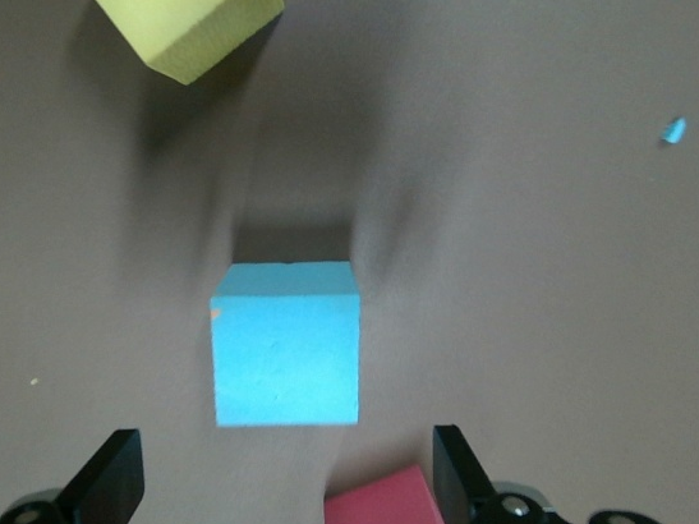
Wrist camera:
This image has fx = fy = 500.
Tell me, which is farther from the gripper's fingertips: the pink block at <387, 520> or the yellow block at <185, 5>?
the yellow block
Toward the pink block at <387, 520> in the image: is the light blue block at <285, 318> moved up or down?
down
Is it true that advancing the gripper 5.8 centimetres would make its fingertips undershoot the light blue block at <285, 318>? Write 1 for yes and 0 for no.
0
